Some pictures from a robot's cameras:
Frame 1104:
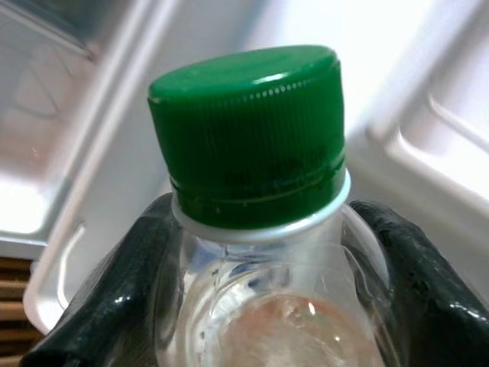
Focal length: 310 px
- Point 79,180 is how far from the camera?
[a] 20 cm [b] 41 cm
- [a] 20 cm
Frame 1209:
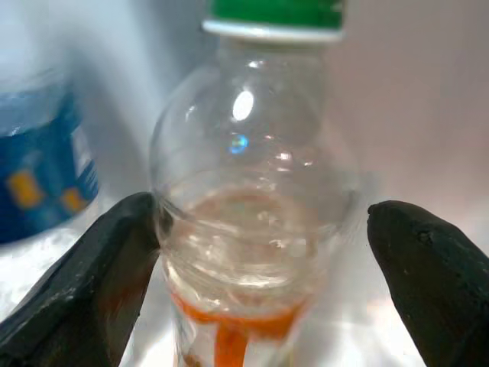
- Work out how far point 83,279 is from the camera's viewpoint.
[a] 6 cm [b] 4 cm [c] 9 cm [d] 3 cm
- [a] 6 cm
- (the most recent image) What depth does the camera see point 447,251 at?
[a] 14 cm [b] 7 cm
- [b] 7 cm
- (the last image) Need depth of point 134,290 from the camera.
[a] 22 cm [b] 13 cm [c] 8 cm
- [c] 8 cm
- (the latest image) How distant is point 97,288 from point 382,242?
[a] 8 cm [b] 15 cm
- [a] 8 cm
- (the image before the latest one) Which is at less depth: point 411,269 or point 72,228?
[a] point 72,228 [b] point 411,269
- [b] point 411,269
